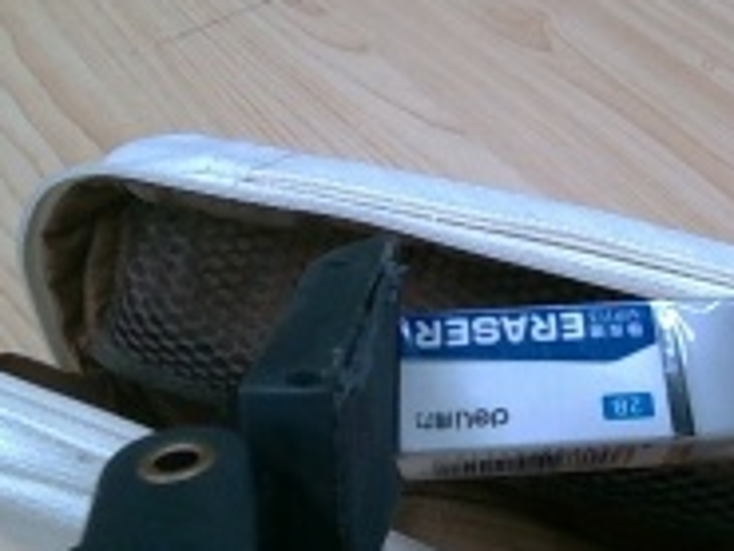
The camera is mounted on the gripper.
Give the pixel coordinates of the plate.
not in frame

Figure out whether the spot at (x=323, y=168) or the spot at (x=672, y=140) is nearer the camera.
the spot at (x=323, y=168)

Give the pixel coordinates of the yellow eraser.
not visible

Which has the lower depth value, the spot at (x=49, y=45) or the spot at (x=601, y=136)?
the spot at (x=601, y=136)

